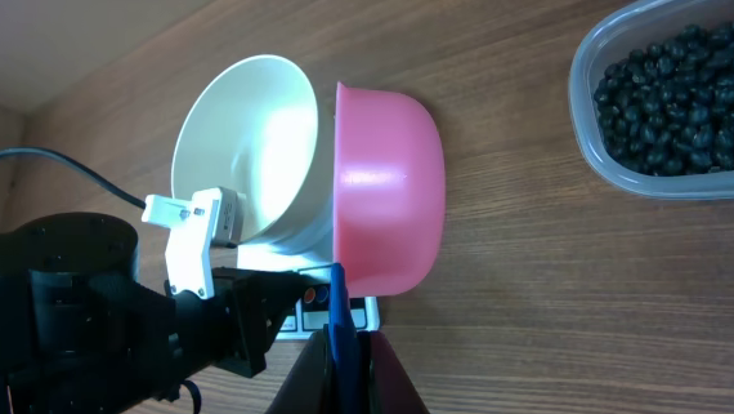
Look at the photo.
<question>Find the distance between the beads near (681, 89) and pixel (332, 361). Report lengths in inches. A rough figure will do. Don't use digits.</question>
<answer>Ten inches</answer>
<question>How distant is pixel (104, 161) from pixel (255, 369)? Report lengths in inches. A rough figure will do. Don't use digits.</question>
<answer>Twenty-two inches</answer>
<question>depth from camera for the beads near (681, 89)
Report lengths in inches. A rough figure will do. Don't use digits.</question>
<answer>Nine inches</answer>
